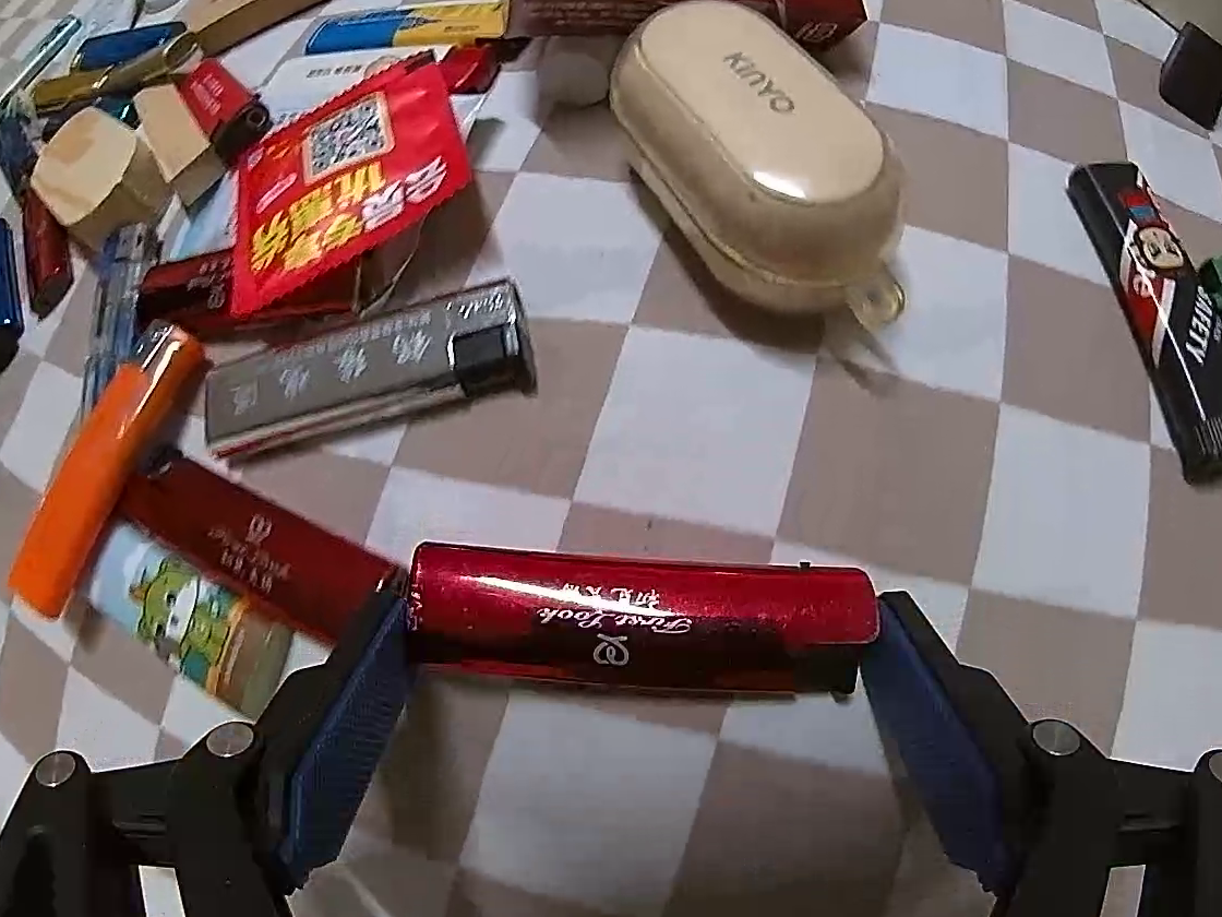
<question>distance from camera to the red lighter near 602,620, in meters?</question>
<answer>0.105 m</answer>
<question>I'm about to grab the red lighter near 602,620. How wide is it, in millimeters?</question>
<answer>21 mm</answer>
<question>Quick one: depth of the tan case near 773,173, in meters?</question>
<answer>0.108 m</answer>
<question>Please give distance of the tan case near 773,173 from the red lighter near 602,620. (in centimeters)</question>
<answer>8.0 cm</answer>
